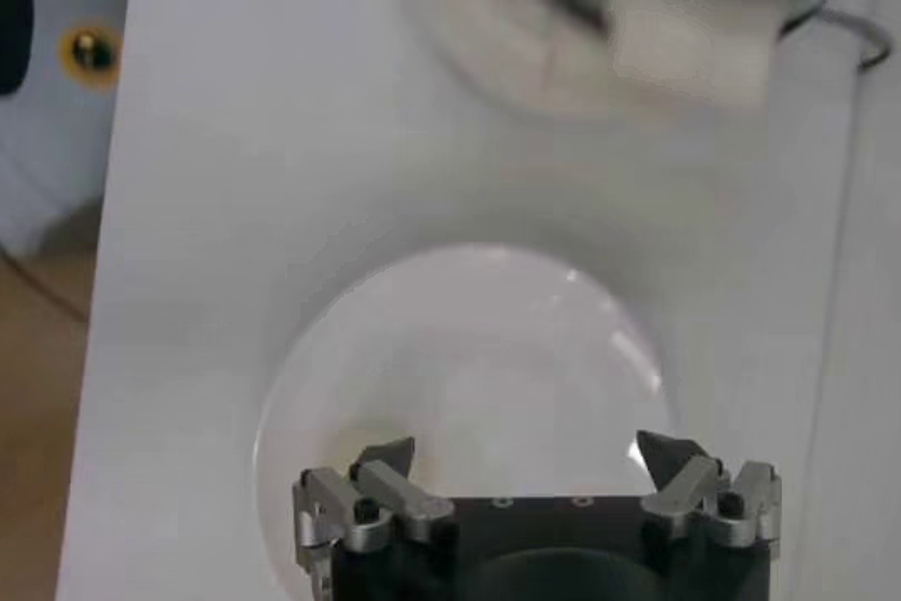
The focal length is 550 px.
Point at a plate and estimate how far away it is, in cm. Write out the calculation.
Pixel: (467, 353)
Edges: (261, 421), (648, 351)
Size in the image = sqrt((648 - 261)**2 + (421 - 351)**2) = 393 px
True size ~ 28.3 cm
Depth = focal length * true size / size in the image = 550 * 28.3 / 393 = 39.6 cm
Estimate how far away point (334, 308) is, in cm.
36.4
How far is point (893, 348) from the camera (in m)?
0.46
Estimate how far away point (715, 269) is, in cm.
47.7
